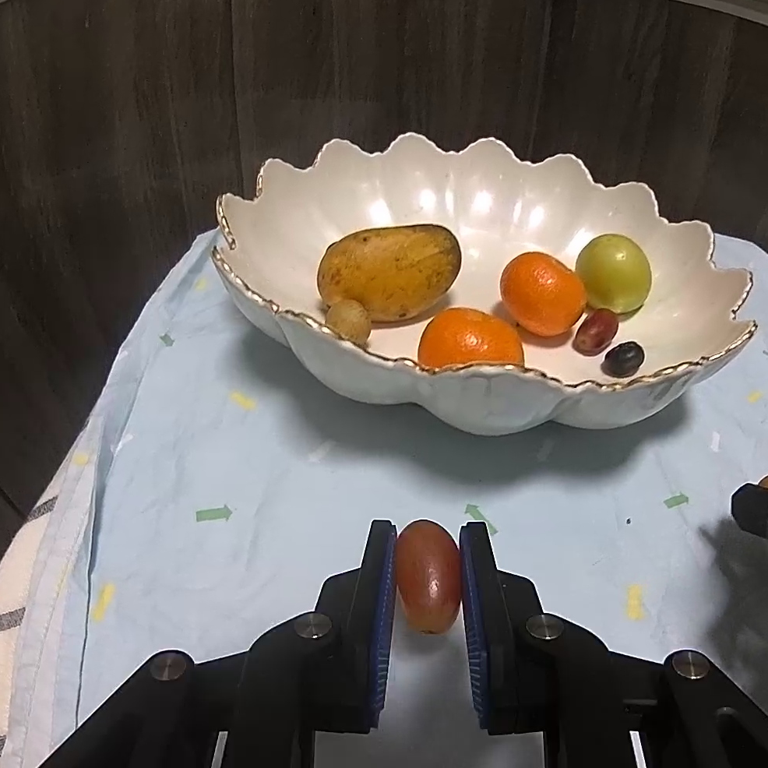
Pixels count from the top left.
To fit around the yellow-brown mango, the fingers should spread 48 millimetres.
Measured end to end, the yellow-brown mango is approximately 74 millimetres.
Of the small red oval fruit at (428, 576) and the yellow-brown mango, the one in front from the camera's view is the small red oval fruit.
In the depth comparison of the white scalloped bowl and the green fruit at (614, 273), the closer one is the white scalloped bowl.
